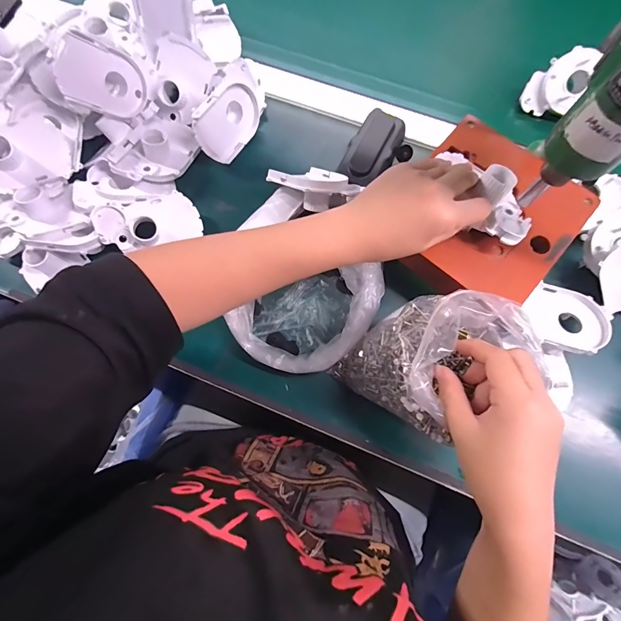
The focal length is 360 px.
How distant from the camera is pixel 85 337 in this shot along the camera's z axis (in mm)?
231

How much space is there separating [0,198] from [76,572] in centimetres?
39.8

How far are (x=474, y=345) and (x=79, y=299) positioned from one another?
0.903 feet

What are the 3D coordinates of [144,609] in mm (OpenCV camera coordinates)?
(-78, 141, 171)

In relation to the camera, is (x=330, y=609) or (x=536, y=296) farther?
(x=536, y=296)

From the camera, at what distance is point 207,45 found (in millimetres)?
441

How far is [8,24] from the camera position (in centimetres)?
46.9

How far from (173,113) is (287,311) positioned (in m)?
0.279

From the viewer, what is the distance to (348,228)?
0.288 m

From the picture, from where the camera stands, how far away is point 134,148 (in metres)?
0.401

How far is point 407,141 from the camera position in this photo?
0.429 m

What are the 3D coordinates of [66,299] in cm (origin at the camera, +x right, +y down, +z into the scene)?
(-16.4, -0.8, 24.3)

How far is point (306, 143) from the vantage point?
0.440 metres

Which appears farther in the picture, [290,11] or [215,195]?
[290,11]

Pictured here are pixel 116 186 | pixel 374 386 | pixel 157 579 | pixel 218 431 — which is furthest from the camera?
pixel 218 431

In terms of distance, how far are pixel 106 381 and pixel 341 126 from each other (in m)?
0.376

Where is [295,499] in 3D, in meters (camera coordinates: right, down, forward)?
(-0.013, 0.164, 0.313)

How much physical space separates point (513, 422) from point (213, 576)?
0.194m

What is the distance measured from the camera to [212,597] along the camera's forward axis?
0.184 metres

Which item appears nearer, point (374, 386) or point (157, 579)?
point (157, 579)

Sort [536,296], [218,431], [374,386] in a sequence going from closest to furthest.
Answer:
1. [374,386]
2. [536,296]
3. [218,431]

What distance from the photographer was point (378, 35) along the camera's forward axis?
1703mm

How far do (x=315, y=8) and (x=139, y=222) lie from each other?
67.74 inches
